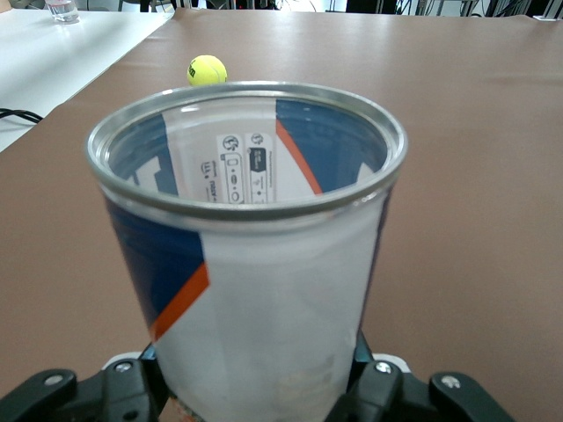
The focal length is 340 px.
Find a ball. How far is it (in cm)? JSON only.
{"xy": [206, 69], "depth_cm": 54.3}
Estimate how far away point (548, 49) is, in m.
0.82
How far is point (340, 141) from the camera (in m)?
0.13
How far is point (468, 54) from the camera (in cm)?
79.1
